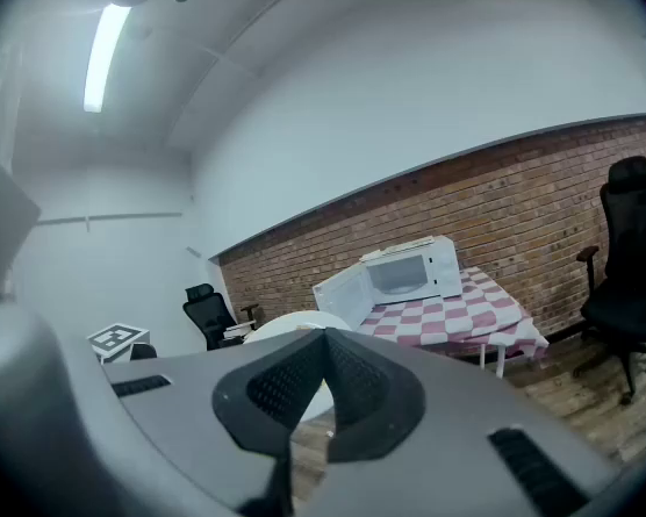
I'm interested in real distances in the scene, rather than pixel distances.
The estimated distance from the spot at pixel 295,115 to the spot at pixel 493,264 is 69 inches.
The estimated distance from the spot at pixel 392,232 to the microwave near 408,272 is 16 inches.
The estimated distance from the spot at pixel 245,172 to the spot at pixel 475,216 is 75 inches.
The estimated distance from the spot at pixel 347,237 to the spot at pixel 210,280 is 82 inches.
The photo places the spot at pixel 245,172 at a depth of 60 inches.
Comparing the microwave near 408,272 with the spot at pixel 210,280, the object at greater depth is the spot at pixel 210,280.
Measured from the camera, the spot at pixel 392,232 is 44 inches away.
